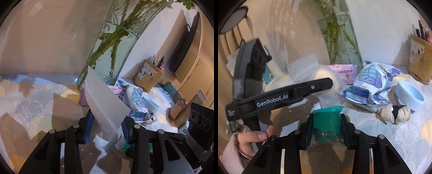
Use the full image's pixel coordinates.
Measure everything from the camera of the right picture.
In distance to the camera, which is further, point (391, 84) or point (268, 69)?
point (268, 69)

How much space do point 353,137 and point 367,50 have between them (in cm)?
24.5

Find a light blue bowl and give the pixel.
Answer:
[409,95]

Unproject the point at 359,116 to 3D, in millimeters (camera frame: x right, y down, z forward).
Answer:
(55, 35, 124)

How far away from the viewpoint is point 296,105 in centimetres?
19.1

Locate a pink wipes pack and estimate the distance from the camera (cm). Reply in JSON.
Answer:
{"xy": [345, 72], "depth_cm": 16.1}

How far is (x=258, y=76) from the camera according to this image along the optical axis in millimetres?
101

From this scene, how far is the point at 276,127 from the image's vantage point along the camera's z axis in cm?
16.1

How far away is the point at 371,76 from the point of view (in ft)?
0.367

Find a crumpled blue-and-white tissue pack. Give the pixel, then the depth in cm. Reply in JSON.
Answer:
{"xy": [371, 83], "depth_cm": 10.5}

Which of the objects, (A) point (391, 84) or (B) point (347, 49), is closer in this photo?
(A) point (391, 84)

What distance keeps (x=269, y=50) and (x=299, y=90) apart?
1.438 feet

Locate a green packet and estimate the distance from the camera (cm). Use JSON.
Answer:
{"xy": [327, 120], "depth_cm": 10.3}

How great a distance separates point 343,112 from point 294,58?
0.321 m

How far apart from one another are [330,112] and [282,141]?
0.229 feet

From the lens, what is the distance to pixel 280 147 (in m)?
0.061

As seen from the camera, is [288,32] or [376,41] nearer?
[376,41]

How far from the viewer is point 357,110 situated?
132 millimetres

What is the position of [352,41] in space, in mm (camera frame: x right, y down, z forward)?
(64, -129, 163)

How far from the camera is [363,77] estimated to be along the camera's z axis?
117 mm

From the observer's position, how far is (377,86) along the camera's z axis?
10.0 cm
